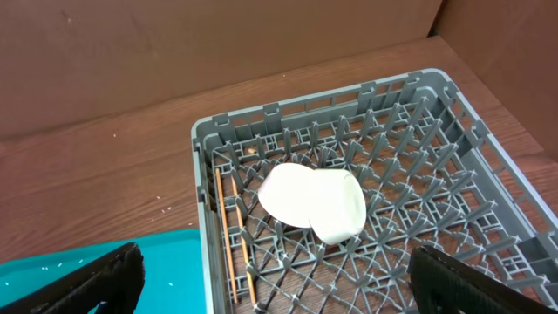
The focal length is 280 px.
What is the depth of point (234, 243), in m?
0.482
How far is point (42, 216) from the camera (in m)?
0.557
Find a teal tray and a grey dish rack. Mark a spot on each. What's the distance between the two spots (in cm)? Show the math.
Teal tray: at (171, 249), depth ~ 49.8 cm
Grey dish rack: at (396, 129), depth ~ 58.2 cm
Gap across the image ~ 48.6 cm
Depth gap = 58.2 - 49.8 = 8.4 cm
Distance = sqrt(gap across the image**2 + depth gap**2) = sqrt(48.6**2 + 8.4**2) = 49.3 cm
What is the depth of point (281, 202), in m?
0.420
